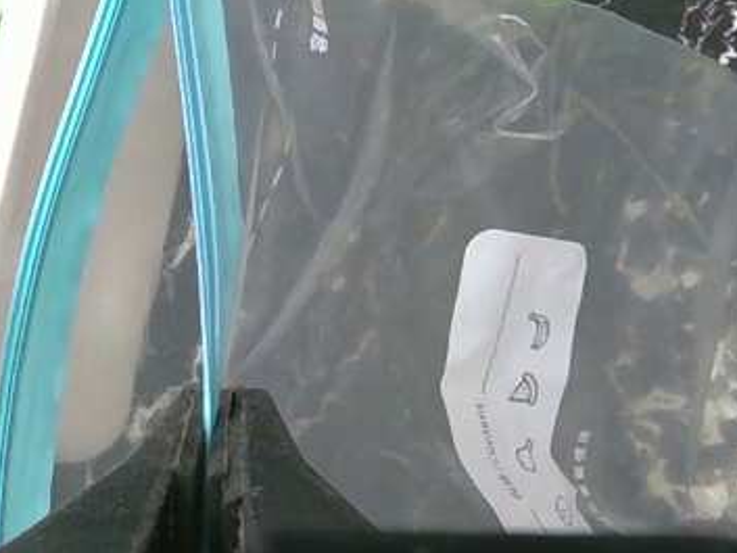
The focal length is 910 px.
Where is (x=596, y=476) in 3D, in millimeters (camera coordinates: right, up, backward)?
(85, -77, -355)

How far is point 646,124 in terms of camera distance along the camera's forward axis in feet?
1.218

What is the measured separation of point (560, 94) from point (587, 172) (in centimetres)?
3.5

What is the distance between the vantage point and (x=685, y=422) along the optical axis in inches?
13.64

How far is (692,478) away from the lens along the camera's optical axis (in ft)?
1.119

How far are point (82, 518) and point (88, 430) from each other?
353 millimetres

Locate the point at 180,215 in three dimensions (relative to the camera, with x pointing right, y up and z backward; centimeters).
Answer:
(-9.6, 3.1, -45.2)

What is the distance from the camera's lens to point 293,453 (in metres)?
0.113

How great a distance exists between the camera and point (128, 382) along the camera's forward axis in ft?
1.431

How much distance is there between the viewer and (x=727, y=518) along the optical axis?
0.331 meters

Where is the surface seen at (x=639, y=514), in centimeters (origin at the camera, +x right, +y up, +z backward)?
(9.9, -8.8, -34.6)

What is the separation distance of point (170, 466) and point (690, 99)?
310 millimetres

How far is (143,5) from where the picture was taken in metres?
0.147

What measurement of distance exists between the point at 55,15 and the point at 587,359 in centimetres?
24.6

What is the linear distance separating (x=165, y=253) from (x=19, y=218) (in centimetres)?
12.2

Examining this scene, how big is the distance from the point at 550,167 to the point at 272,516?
0.307m

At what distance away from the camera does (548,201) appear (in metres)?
0.376

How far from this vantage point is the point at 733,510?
1.086 feet
